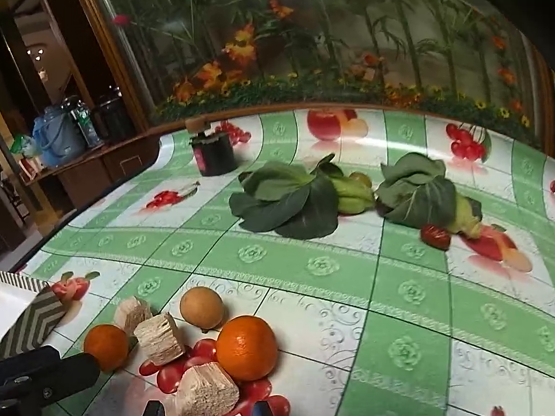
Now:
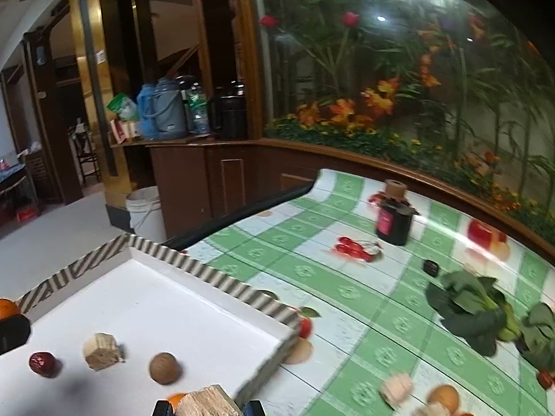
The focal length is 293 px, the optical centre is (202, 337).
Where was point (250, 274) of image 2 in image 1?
[63, 262]
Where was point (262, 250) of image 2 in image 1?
[81, 238]
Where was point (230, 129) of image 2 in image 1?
[118, 131]
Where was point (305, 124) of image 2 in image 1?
[183, 100]
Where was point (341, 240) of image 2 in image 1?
[157, 196]
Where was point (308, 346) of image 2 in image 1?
[79, 305]
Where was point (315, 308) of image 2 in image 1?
[98, 270]
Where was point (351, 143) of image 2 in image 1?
[230, 101]
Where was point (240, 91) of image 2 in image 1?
[119, 93]
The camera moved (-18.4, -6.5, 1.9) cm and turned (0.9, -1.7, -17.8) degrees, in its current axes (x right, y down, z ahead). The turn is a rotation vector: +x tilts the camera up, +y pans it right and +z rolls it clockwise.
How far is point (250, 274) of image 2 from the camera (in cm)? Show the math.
Match in image 1: (63, 262)
Lens distortion: too large to triangulate
Depth ≈ 31.8 cm
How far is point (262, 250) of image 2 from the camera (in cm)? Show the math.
Match in image 1: (81, 238)
Lens distortion: too large to triangulate
Depth ≈ 35.2 cm
